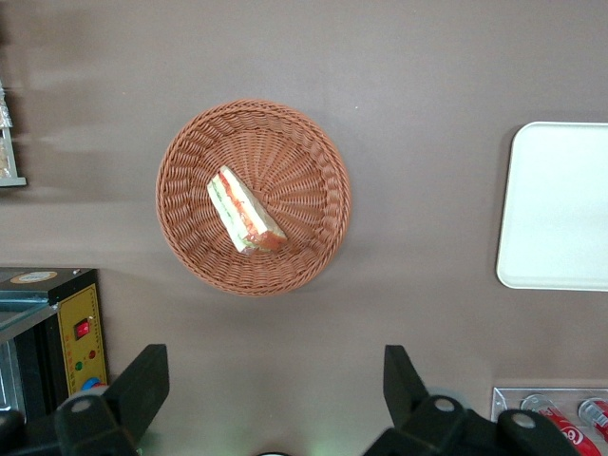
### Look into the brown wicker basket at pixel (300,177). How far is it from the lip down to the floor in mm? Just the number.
42

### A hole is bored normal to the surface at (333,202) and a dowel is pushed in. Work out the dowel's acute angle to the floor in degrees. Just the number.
38

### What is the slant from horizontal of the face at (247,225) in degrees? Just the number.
41

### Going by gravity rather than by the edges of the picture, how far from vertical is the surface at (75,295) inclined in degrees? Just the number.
1

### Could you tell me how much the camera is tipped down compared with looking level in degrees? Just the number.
80

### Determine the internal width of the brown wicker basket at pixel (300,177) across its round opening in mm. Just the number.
276

